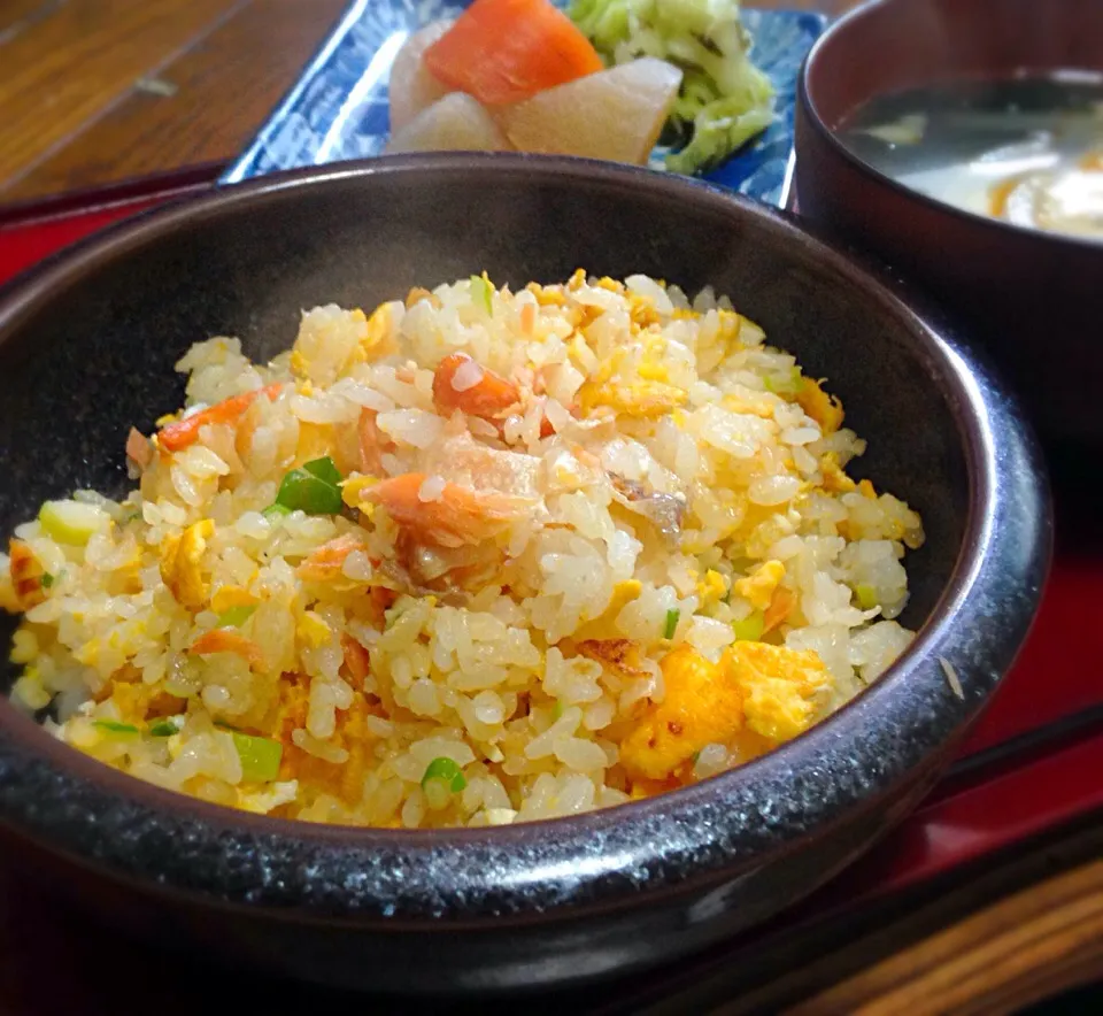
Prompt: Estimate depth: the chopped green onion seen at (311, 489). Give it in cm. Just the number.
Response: 24.5

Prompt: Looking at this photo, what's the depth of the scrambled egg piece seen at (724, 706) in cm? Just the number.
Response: 22.2

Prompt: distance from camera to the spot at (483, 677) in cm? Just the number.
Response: 22.2

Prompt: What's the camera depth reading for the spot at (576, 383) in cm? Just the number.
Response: 25.4

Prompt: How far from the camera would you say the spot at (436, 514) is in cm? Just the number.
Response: 22.7

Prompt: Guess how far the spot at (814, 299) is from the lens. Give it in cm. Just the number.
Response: 26.7

